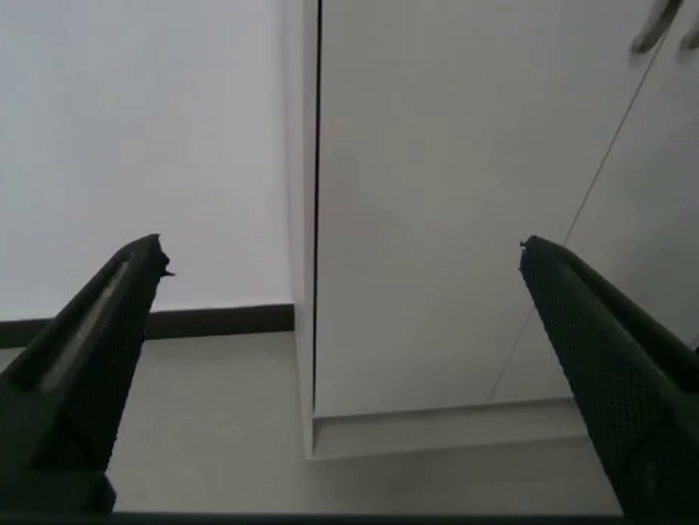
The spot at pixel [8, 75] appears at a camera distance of 22.0 inches.
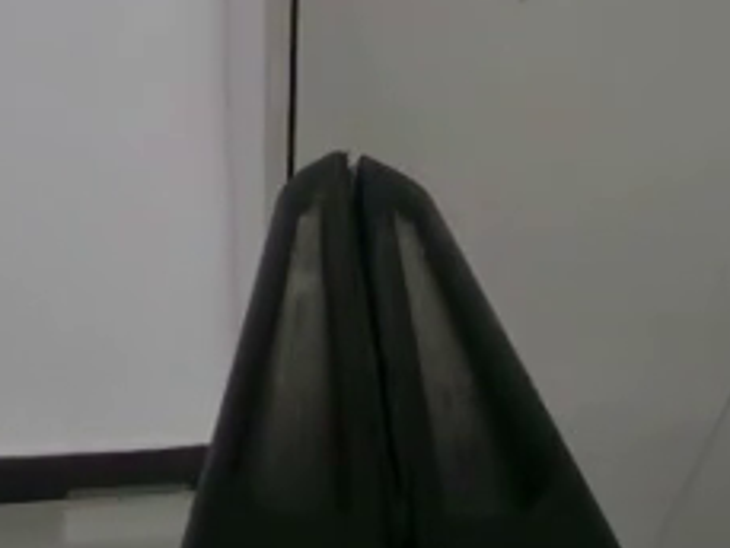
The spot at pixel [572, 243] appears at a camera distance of 20.1 inches.
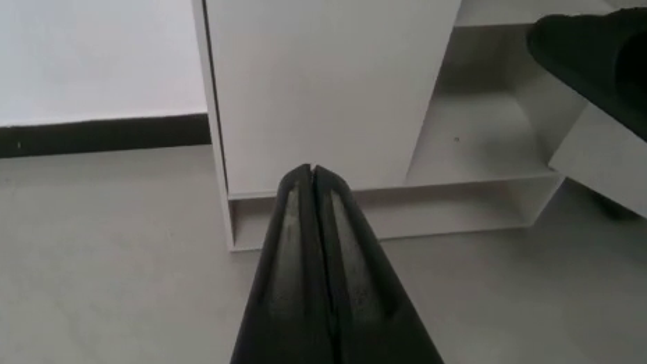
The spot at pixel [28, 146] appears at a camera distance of 31.2 inches.
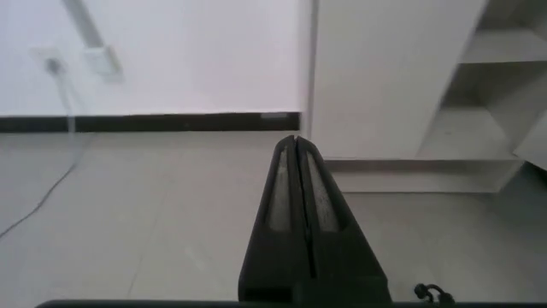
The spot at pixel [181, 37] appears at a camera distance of 29.8 inches.
